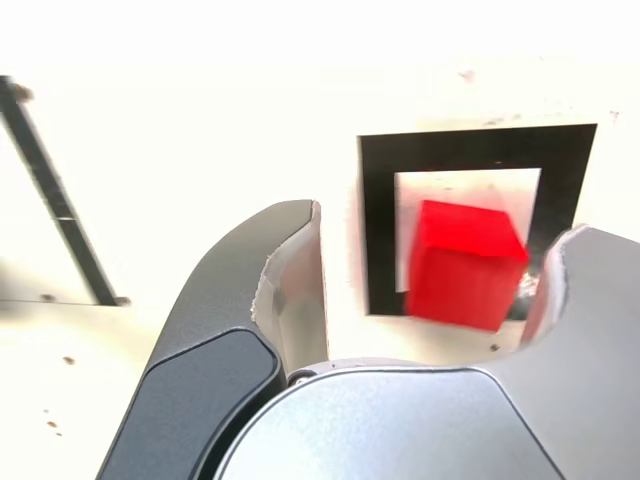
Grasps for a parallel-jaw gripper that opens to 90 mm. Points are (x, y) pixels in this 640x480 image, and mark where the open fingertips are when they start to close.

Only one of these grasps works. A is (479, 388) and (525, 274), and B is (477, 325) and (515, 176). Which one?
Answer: B

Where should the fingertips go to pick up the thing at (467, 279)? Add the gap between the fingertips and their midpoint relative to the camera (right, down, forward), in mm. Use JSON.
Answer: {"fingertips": [[378, 276], [534, 207]], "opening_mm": 79, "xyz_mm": [63, 2, 186]}

